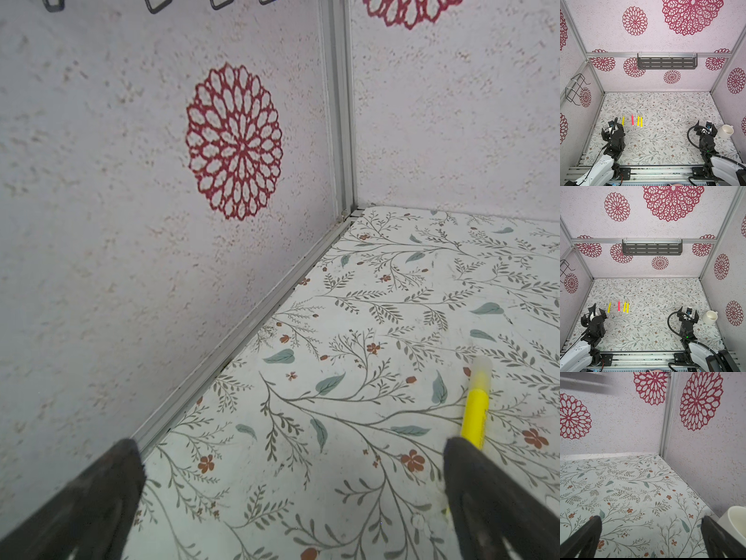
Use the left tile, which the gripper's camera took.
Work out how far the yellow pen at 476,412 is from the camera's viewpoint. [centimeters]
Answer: 23.2 centimeters
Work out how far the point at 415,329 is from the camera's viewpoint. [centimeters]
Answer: 32.4 centimeters
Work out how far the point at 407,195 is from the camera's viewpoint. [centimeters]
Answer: 56.5 centimeters
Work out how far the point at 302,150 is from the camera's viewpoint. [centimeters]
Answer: 50.0 centimeters
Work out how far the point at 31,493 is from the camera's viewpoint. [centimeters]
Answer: 28.9 centimeters
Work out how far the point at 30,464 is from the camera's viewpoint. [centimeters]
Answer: 28.4 centimeters
